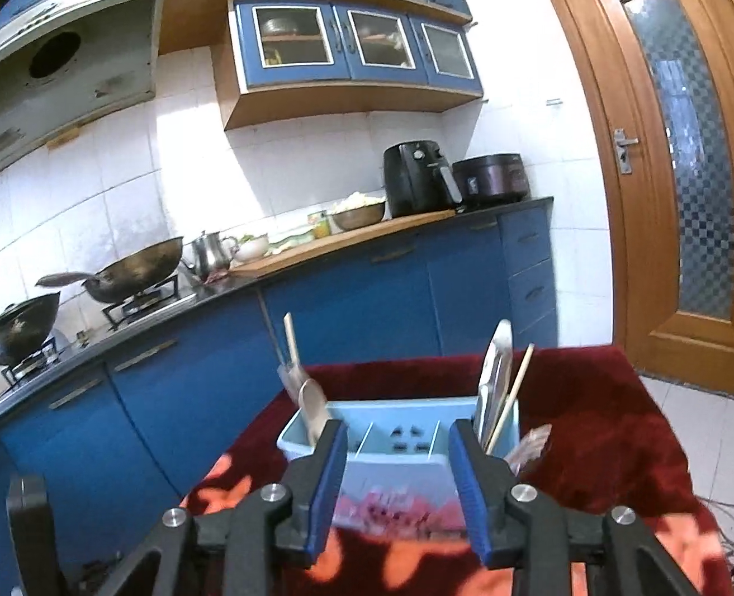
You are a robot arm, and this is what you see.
Report the point-to-point distance between the surface at 499,152 and the surface at 353,203. Measure in mm.
Around 838 millimeters.
Based on this photo, what's the distance between the surface at 621,297 and the surface at 566,160 in mm?
approx 619 millimeters
Tell which is farther away: the surface at 279,331 or the surface at 356,91.
The surface at 356,91, I'd say.
how far the surface at 279,331 from the surface at 356,91
Measure in mm.
My estimate is 913 millimeters.
camera to the surface at 499,152 longer than camera to the surface at 420,528?
Yep.
What's the depth to the surface at 566,160 in mm?
I'd say 1180 millimeters.
What's the range from the camera to the surface at 353,203 in mm?
Roughly 1082 millimeters from the viewpoint.
Estimate depth: the surface at 621,297. Measure in mm.
Close to 1146 millimeters.
